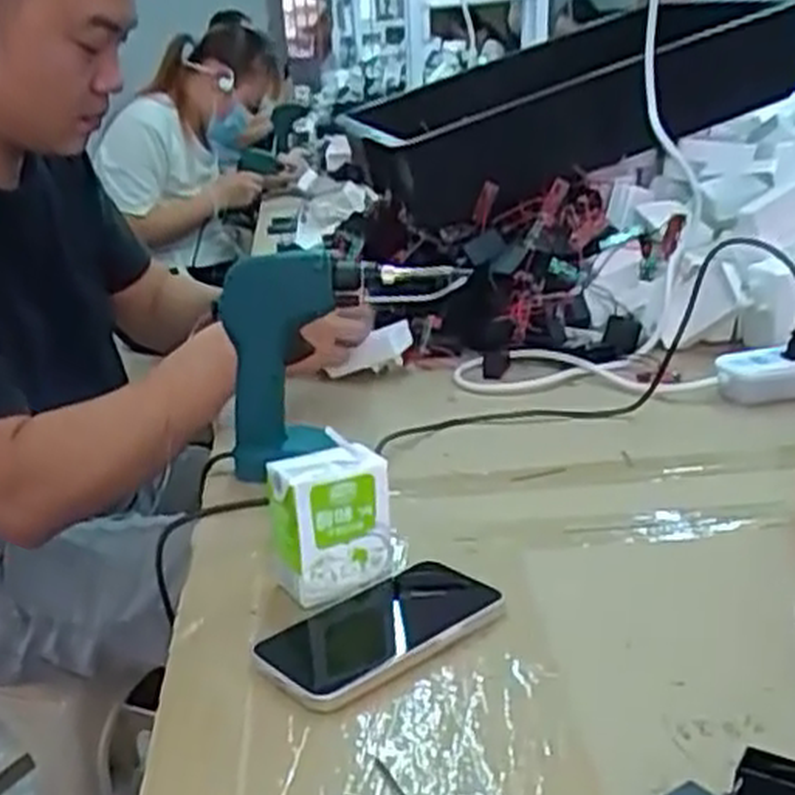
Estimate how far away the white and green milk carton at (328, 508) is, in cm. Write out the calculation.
Edges: (329, 429), (329, 605)
True size ≈ 10.9 cm
Size in pixels = 605 − 429 = 176 px
Focal length ≈ 960 px
Distance = focal length × true size / size in pixels = 960 × 10.9 / 176 = 59.5 cm
